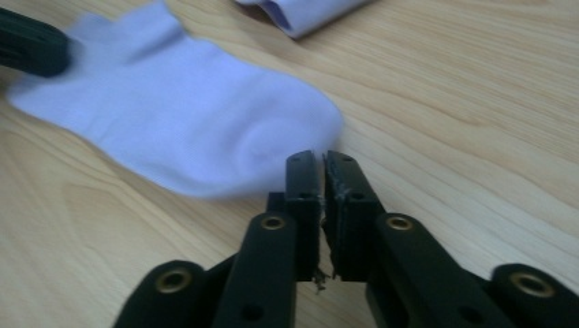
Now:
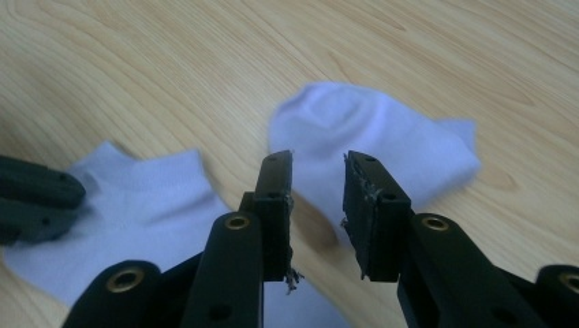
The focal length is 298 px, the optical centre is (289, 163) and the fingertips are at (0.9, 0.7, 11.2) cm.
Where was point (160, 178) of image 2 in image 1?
[135, 25]
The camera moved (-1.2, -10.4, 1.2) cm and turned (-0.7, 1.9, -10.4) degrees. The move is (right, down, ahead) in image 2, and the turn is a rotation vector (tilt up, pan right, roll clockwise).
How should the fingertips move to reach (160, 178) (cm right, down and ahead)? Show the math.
Same point in image 1: (135, 25)
Lens distortion: small
With the camera's turn undone = (135, 25) rotated by (0.7, -1.9, 10.4) degrees = (150, -9)
Disparity in y = -9 - 178 = -187 px
Pixels from centre = -9 - 163 = -172 px
Depth = (focal length * move down - pixels from centre * move ahead) / disparity = (298 * (-10.4) - (-172) * 1.2) / (-187) = (-3099.2 - (-206.4)) / (-187) = -2892.8 / (-187) = 15.5 cm
Right of the camera = (x - centre x) * depth / focal length = (160 - 289) * 15.5 / 298 = -6.7 cm
Down from the camera = (y - centre y) * depth / focal length = (178 - 163) * 15.5 / 298 = 0.8 cm
Offset = (right, down, depth) - fingertips = (-6.7, 0.8, 15.5) - (0.9, 0.7, 11.2) = (-7.6, 0.1, 4.3) cm
Between the fingers? no
